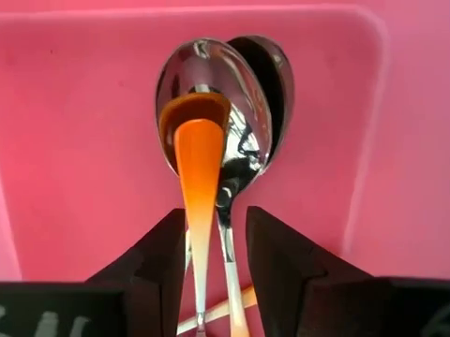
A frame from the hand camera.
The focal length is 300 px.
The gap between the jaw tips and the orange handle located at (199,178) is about 2.2 cm.
